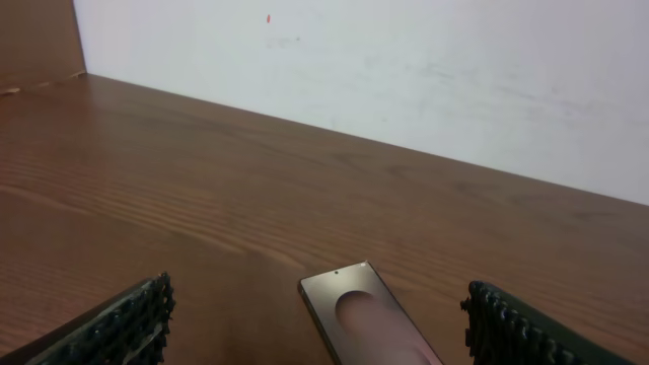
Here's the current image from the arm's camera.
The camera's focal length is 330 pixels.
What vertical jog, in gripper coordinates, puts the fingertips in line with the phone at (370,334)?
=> Down by 16.3cm
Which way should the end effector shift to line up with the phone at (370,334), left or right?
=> Right
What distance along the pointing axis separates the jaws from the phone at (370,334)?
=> 12.1cm
